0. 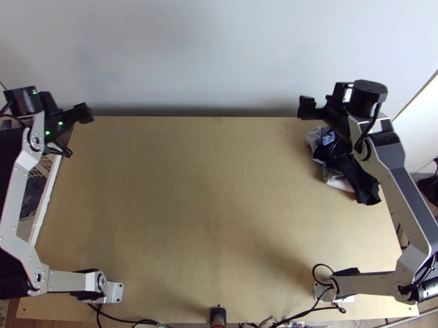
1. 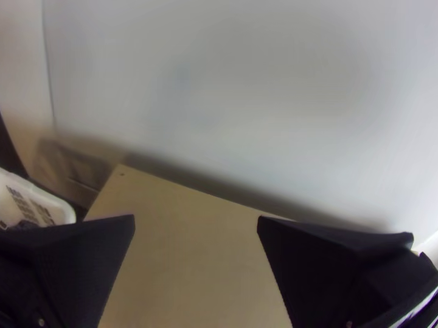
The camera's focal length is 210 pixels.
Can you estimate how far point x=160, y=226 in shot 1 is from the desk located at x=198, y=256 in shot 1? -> 96 millimetres.
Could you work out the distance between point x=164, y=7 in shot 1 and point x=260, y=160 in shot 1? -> 428 millimetres.
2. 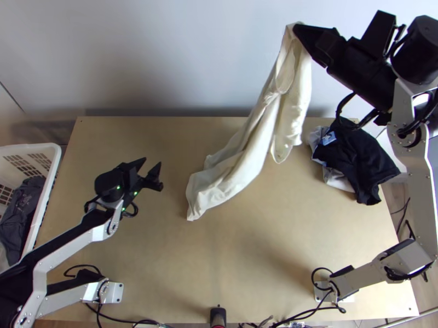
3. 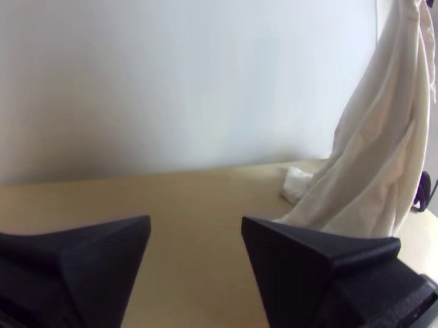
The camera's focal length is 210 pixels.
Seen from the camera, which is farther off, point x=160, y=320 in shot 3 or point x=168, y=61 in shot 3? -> Point x=168, y=61 in shot 3.
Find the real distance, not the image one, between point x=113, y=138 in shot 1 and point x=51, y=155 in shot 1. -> 449 millimetres.
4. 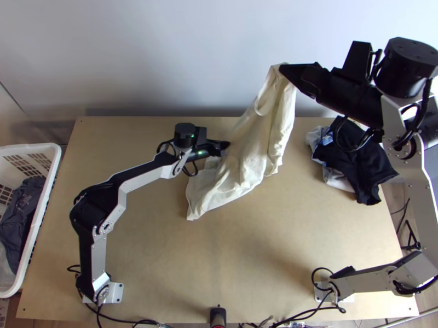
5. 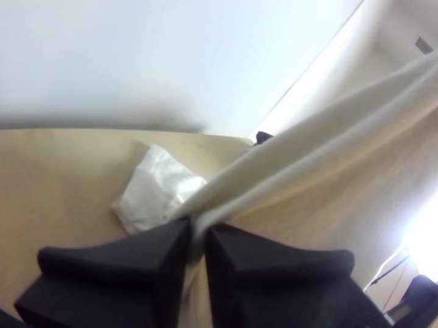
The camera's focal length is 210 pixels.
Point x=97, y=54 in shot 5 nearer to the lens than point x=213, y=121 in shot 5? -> Yes.
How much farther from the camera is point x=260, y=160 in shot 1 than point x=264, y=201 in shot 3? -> 147 millimetres.
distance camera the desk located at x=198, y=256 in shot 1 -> 371 millimetres.
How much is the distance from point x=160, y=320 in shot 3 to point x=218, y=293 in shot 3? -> 73 millimetres.
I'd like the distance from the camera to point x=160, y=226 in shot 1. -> 392 millimetres.
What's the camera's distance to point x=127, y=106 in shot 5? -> 432 millimetres.
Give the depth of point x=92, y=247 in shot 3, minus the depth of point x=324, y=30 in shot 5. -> -635 millimetres.
